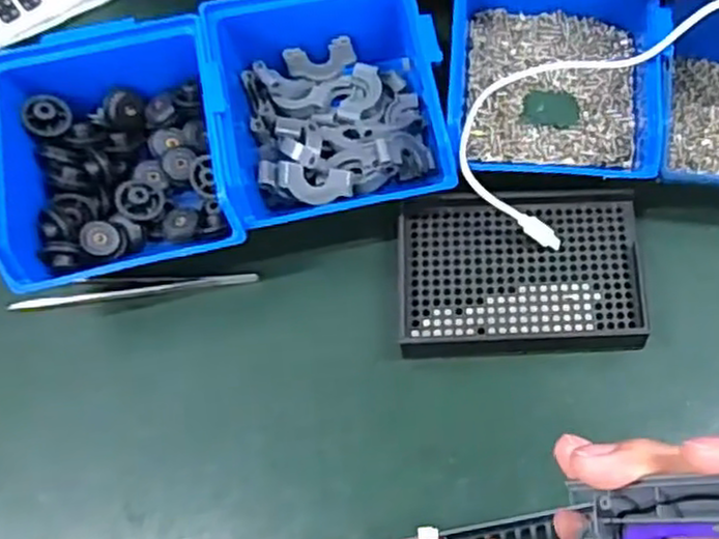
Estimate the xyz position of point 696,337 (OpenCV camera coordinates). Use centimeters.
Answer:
(18.8, 3.7, 38.1)

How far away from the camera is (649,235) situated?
403 millimetres

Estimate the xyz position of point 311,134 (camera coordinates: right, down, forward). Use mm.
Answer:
(-23, -77, 452)

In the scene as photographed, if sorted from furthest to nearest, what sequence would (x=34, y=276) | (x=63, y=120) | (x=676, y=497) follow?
1. (x=63, y=120)
2. (x=34, y=276)
3. (x=676, y=497)

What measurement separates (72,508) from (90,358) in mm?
83

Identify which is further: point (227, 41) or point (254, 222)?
point (227, 41)

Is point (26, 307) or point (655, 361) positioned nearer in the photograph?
point (655, 361)

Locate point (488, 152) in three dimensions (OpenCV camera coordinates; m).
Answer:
(0.077, -0.068, 0.430)

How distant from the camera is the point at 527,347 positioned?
0.39m

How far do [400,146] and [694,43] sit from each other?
0.661 ft

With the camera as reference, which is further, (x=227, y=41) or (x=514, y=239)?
(x=227, y=41)

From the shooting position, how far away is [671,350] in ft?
1.25

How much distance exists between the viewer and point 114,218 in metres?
0.45

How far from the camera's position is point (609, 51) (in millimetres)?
439

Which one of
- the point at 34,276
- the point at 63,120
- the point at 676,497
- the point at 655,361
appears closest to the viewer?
the point at 676,497

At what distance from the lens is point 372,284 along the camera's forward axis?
0.42m

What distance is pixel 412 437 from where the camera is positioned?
390 millimetres

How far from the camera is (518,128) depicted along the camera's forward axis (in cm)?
43.8

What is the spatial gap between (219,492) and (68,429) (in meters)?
0.09

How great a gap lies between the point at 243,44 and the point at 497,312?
0.711ft

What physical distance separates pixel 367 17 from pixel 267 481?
275 millimetres

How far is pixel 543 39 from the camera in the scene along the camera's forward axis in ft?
1.47

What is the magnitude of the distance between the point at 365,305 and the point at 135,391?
5.24 inches
